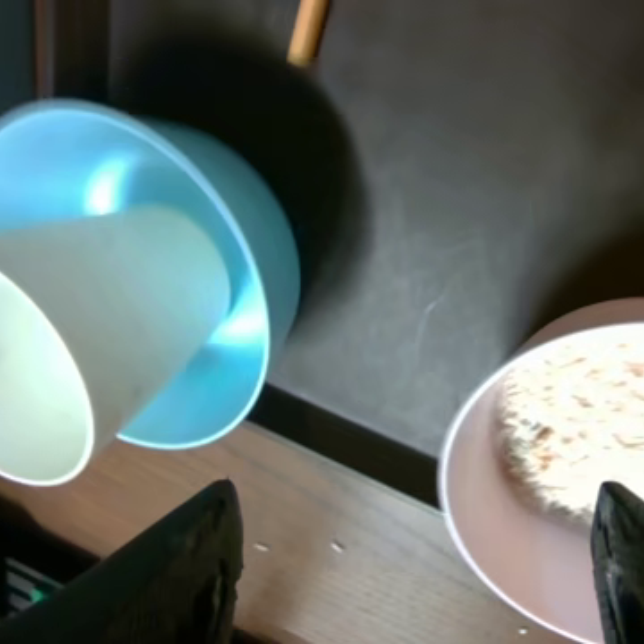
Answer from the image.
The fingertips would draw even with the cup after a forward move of 6.3 centimetres.
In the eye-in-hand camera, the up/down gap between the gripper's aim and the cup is 0.9 centimetres up.
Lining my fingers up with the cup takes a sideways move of 9.5 centimetres to the left.
